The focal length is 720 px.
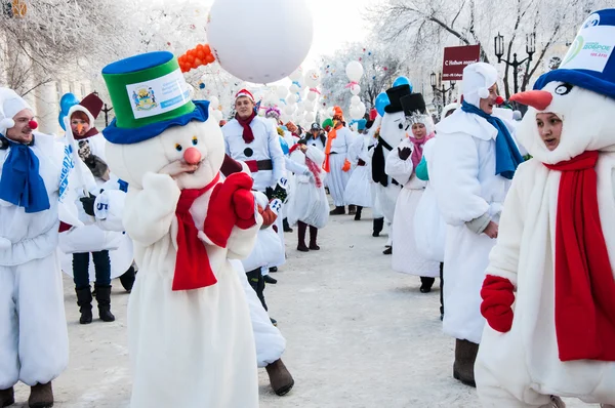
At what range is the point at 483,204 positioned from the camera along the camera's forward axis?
14.1 feet

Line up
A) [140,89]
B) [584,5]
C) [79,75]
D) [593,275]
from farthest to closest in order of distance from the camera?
[584,5] > [79,75] > [140,89] > [593,275]

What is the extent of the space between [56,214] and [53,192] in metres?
0.15

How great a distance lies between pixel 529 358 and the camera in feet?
9.11

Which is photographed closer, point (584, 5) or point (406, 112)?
point (406, 112)

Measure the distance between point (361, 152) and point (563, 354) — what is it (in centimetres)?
1115

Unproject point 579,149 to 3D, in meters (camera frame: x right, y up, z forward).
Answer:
(1.04, 0.21, 2.75)

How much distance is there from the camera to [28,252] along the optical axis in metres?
4.57

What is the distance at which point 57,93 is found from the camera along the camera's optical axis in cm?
2275

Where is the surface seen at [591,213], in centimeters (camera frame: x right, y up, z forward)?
(108, -4, 271)

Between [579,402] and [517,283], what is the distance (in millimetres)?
1703

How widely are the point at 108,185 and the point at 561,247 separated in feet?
9.67

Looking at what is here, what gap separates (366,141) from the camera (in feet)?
42.6

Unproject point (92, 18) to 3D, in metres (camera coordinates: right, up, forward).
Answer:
(-3.68, 3.17, 12.28)

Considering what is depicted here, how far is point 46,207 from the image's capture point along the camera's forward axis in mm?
4582

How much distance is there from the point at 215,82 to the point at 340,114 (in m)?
13.4

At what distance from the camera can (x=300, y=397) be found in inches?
180

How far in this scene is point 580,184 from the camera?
9.09 ft

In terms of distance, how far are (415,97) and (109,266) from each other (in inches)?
139

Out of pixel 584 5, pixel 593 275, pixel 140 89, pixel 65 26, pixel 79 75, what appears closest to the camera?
pixel 593 275

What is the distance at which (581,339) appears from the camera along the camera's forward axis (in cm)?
264

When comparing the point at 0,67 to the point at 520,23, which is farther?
the point at 520,23
